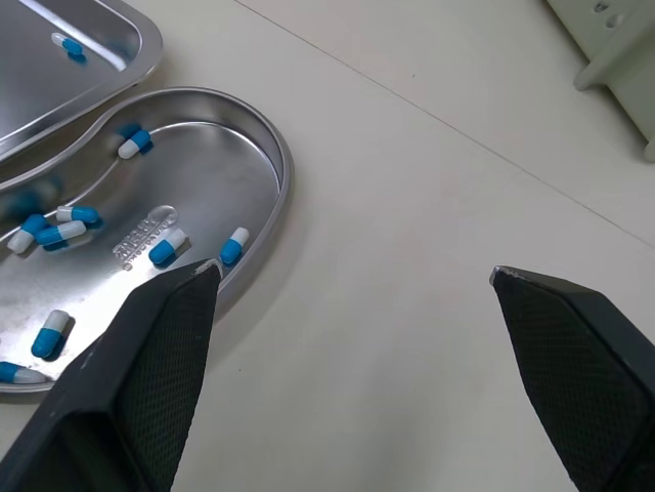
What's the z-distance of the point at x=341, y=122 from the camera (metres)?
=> Approx. 0.252 metres.
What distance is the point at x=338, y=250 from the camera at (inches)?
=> Approx. 8.1 inches.
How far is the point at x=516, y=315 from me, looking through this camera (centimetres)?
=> Approx. 9.1 centimetres.
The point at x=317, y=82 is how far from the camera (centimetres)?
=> Approx. 26.9 centimetres.
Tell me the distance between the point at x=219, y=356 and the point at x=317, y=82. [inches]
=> Approx. 7.5 inches.
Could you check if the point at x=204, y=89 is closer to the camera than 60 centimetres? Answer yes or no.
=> Yes.
